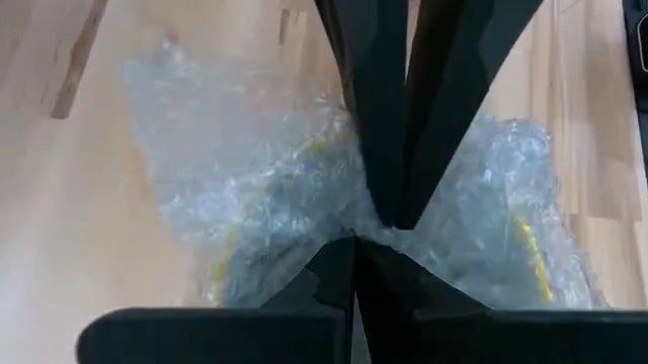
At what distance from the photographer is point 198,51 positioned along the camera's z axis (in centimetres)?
20.9

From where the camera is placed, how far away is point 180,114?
0.651ft

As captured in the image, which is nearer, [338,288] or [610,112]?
[338,288]

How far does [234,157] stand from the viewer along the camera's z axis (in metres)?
0.19

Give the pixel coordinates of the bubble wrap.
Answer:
(253, 211)

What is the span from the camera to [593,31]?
0.759 ft

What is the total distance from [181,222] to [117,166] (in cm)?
5.3

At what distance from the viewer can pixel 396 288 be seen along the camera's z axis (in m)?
0.07

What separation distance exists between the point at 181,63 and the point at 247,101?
50mm

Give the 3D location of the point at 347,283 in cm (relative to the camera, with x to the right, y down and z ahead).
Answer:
(0.4, 2.0, 6.7)

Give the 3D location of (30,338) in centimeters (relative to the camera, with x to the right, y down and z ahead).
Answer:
(-15.5, 8.0, 17.0)

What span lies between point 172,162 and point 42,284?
9.4 centimetres

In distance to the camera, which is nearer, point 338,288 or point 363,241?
point 338,288

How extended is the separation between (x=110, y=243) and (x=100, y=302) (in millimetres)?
32

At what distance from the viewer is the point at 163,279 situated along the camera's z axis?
0.18 m

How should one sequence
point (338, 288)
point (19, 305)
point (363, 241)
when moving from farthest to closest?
point (19, 305)
point (363, 241)
point (338, 288)

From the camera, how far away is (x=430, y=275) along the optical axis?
2.79 inches

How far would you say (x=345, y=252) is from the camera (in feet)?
0.27
